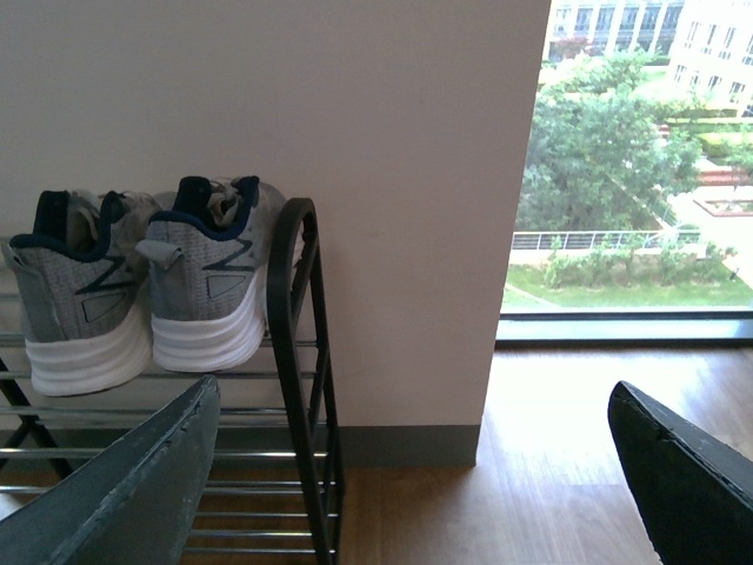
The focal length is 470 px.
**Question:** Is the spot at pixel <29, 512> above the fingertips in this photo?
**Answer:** no

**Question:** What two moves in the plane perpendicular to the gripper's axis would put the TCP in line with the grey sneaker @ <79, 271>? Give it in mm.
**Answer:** left by 211, down by 79

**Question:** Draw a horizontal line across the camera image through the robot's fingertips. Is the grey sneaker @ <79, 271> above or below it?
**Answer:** above

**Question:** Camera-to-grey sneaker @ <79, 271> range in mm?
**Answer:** 316

